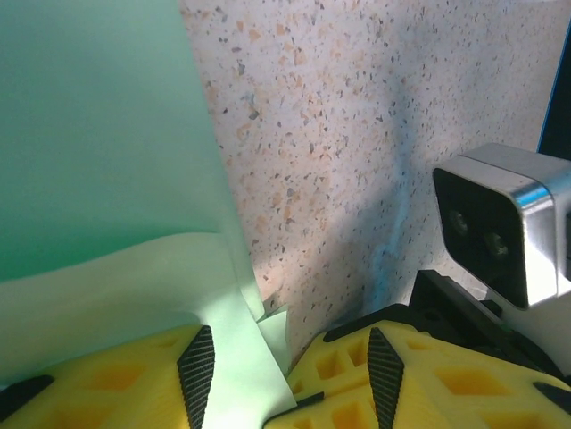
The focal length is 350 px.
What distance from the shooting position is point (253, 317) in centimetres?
11.0

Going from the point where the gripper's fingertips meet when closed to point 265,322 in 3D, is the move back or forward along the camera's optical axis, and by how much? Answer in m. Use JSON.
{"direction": "forward", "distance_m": 0.021}

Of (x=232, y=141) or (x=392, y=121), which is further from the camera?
(x=392, y=121)

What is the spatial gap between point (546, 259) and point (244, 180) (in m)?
0.087

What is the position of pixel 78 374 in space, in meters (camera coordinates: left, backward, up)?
(0.039, -0.065, -0.030)

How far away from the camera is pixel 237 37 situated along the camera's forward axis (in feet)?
0.267

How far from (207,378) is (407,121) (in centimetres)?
12.9

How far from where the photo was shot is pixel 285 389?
11.8 centimetres

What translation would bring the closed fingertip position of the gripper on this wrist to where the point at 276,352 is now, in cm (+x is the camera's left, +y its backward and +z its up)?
(0.5, -3.0, -1.5)

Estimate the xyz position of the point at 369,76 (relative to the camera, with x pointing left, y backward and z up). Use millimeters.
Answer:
(-30, -125, 49)

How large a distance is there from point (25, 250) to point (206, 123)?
0.044 meters

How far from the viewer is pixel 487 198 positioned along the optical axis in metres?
0.102

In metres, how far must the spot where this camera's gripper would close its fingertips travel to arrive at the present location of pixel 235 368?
0.026

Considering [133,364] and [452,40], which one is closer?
[133,364]

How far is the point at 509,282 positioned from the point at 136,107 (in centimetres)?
11.7

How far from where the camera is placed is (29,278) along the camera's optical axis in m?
0.062

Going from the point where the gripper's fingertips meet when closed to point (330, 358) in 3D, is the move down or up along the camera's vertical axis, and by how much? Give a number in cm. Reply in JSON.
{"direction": "down", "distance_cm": 2.0}

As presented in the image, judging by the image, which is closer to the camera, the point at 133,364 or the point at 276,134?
the point at 133,364

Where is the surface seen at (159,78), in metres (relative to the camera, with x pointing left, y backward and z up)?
(0.026, -0.070, 0.028)

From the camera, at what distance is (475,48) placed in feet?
0.632

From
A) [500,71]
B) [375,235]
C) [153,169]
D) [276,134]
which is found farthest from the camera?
[500,71]

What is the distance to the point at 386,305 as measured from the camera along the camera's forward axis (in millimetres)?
189

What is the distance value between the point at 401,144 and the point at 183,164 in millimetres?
108

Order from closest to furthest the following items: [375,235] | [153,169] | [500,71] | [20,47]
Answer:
[20,47]
[153,169]
[375,235]
[500,71]

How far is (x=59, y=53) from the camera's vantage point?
57 mm

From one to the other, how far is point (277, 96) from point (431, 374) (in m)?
0.075

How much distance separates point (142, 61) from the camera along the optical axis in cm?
6.7
